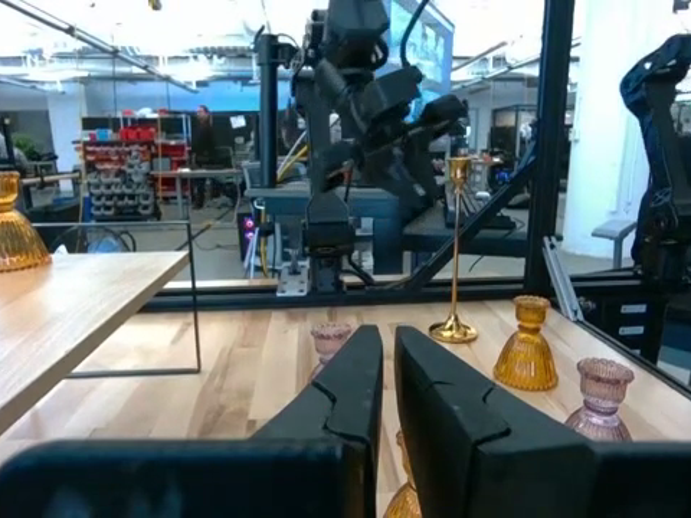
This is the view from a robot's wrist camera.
Who's closer to the camera, the spot at (51, 84) or the spot at (547, 171)? Tell me briefly. -> The spot at (547, 171).
Who's closer to the camera, the spot at (385, 112) or the spot at (681, 346)? Tell me briefly. -> The spot at (385, 112).
Who's closer to the camera, the spot at (608, 426) or the spot at (431, 239)? Tell me briefly. -> The spot at (608, 426).
distance from camera to the spot at (356, 203)? Tell me briefly. -> 108.9 cm from the camera.
Please give distance of the spot at (51, 84) from the spot at (356, 203). Answer in a sentence. -> I'd say 427.0 cm.
